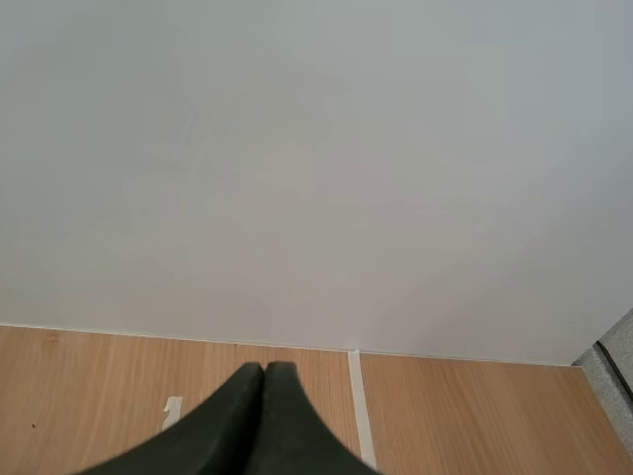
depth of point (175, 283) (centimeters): 37.5
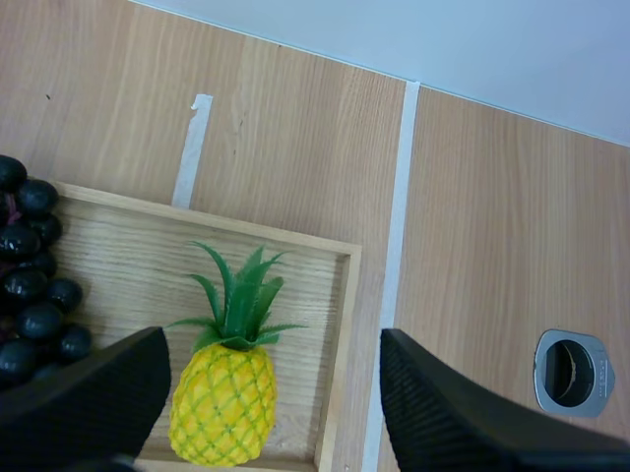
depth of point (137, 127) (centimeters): 27.1
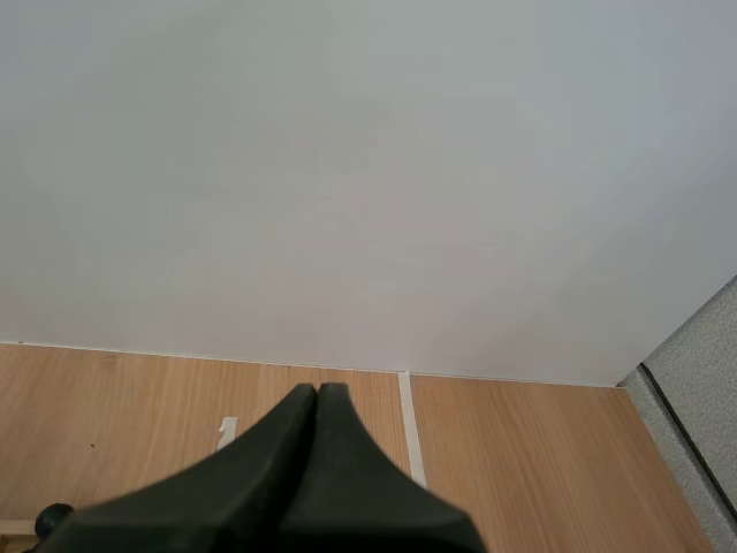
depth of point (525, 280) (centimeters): 37.5
